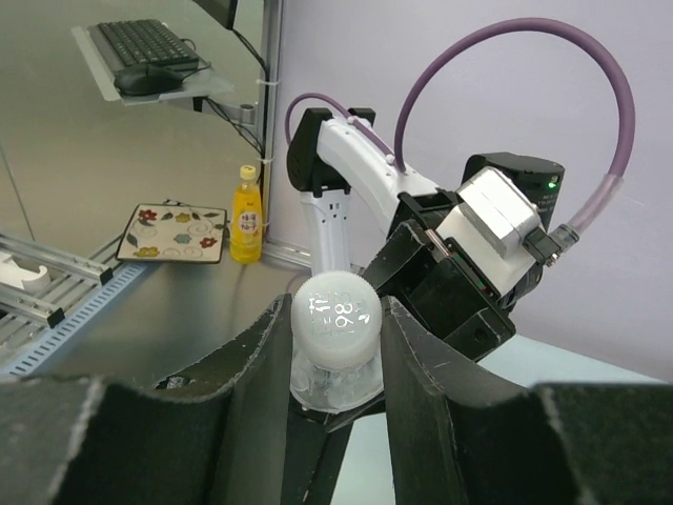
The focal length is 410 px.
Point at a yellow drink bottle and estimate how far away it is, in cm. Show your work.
Location: (246, 227)
Edge pixels: (232, 214), (261, 214)
Apparent span = 261 − 232 = 29 px
Actual span ≈ 5.7 cm
Distance = focal length × actual span / apparent span = 410 × 5.7 / 29 = 80.6 cm
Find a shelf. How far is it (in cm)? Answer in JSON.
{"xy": [200, 88], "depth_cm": 67.1}
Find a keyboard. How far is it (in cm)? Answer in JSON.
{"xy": [147, 42], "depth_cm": 78.3}
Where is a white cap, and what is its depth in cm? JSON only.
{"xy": [337, 305], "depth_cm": 13.6}
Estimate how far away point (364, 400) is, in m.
0.260
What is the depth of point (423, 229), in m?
0.287
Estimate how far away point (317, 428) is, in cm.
63.5
